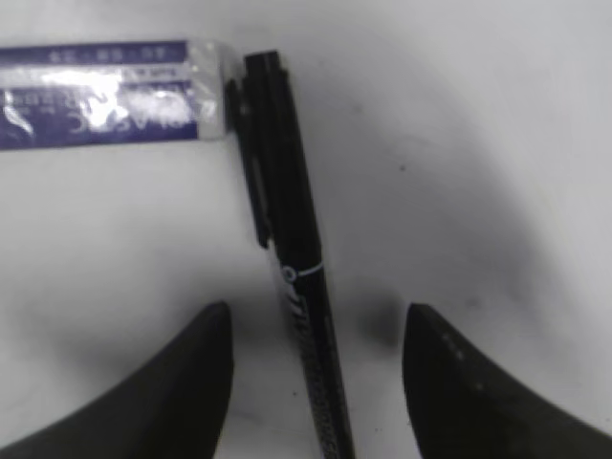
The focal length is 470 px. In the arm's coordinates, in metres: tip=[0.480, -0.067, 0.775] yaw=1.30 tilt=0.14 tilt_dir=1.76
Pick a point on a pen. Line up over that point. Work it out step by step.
Pen: pixel (262, 109)
Going straight down, the gripper lands at: (317, 350)
Offset right in the image ≈ -0.014 m
Offset up in the image ≈ 0.061 m
Image right, in the arm's axes = (cos(yaw), sin(yaw)) = (cos(1.30), sin(1.30)) = (0.267, 0.964)
Image up, in the arm's axes = (-sin(yaw), cos(yaw)) = (-0.964, 0.267)
Move = offset right · image right + offset up · image up = -0.014 · (0.267, 0.964) + 0.061 · (-0.964, 0.267) = (-0.063, 0.003) m
New position = tip + move = (0.480, -0.067) + (-0.063, 0.003) = (0.417, -0.064) m
Distance to move = √((-0.063)² + 0.003²) = 0.063 m
Lined up before moving (within 0.02 m)? 0.063 ≥ 0.02, so no
